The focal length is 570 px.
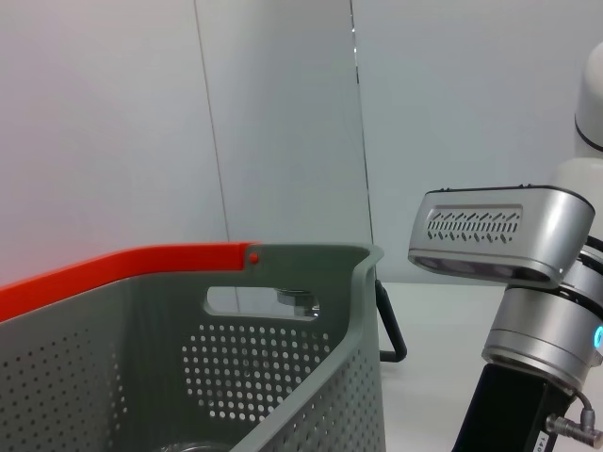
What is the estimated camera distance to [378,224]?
39.26 inches

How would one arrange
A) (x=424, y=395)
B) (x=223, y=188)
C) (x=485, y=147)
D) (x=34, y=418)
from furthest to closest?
(x=485, y=147) > (x=223, y=188) > (x=424, y=395) > (x=34, y=418)

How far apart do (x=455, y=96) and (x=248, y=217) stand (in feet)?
1.357

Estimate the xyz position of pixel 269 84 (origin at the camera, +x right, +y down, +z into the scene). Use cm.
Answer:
(-3.2, -18.9, 74.5)

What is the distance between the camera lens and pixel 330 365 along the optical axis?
0.303 m

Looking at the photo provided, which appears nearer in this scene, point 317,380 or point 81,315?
point 317,380

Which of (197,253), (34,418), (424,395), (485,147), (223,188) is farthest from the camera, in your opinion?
(485,147)

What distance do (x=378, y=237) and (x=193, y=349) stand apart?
0.553m

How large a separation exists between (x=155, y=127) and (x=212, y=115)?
3.64 inches

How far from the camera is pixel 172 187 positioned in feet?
1.927

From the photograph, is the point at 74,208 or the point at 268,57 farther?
the point at 268,57

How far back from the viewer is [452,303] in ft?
2.756

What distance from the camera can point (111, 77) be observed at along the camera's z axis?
0.523 meters

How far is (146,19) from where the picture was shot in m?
0.561

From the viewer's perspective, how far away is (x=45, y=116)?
1.526 ft

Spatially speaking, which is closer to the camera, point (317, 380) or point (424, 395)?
point (317, 380)

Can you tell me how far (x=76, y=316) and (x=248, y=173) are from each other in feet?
0.982

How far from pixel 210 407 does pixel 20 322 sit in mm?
179

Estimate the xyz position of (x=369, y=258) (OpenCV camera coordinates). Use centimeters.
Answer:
(4.9, 1.9, 37.2)

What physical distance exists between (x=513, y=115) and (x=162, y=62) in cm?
54.4

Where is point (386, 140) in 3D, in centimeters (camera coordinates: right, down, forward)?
(15.4, -14.9, 96.0)

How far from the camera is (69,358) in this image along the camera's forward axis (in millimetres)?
457

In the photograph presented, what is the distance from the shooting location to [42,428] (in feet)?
1.434
